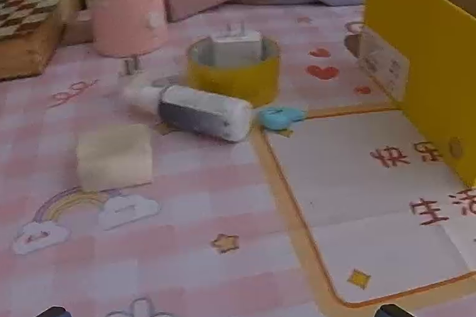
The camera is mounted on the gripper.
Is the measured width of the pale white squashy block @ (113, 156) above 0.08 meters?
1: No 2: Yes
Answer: 1: No
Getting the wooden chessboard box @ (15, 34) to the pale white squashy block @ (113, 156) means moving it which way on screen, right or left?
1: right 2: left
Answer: 1: right
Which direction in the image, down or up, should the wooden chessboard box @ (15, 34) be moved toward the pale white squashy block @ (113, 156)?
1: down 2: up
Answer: 1: down
